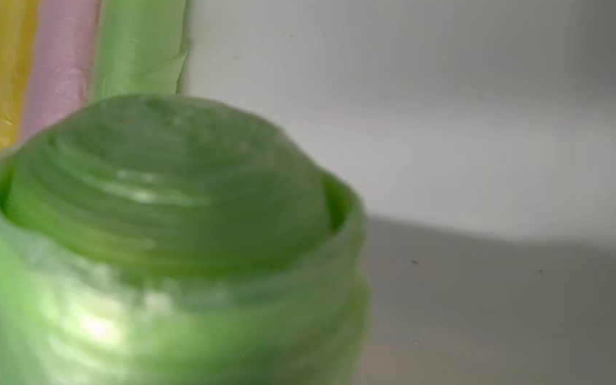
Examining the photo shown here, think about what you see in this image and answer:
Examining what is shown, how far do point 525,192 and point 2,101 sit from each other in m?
0.28

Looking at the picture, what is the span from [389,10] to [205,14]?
4.01 inches

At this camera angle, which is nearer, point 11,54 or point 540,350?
point 540,350

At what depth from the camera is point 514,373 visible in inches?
8.66

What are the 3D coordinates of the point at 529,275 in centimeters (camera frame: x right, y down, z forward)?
(8.4, 3.0, 23.9)

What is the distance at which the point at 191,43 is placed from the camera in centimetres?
28.3

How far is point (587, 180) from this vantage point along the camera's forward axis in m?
0.24

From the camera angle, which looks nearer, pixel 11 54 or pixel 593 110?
pixel 593 110

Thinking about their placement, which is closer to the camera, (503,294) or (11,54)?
(503,294)

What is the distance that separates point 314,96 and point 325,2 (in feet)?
0.15

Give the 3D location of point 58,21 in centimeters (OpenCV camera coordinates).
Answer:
(-14.6, -9.5, 25.7)

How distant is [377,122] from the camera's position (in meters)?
0.26

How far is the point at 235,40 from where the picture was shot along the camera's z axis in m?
0.28

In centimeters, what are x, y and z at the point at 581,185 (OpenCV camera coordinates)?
(10.2, -0.4, 23.6)

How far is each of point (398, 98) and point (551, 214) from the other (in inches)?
2.91

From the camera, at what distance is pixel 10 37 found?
0.27 m

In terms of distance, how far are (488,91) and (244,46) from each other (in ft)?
0.39

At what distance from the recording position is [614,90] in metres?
0.23

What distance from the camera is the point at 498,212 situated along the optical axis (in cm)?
24.2

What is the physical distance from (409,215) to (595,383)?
81mm

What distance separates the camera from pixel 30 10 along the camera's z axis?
0.27 meters
